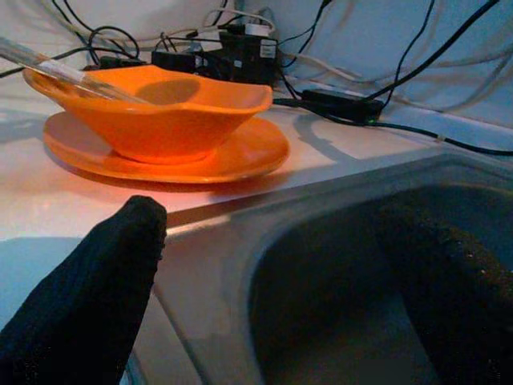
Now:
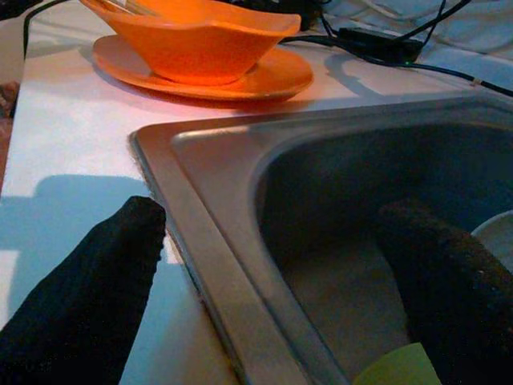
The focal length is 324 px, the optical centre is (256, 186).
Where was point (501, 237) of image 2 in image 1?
hidden
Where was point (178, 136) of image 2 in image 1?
hidden
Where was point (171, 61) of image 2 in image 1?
[134, 144]
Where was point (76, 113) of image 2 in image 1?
[18, 213]
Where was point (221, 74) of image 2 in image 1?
[192, 154]
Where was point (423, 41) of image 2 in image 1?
[385, 101]
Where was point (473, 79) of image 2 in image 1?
[437, 136]
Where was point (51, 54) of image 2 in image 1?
out of view
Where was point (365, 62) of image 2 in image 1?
[332, 123]
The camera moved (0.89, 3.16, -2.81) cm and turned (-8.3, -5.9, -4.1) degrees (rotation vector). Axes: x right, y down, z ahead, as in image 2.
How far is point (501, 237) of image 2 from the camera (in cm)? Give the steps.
In image 1: hidden, so can't triangulate
Depth by eye ≈ 30.9 cm
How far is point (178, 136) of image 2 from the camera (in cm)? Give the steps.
In image 1: hidden, so can't triangulate
Depth by eye ≈ 21.4 cm
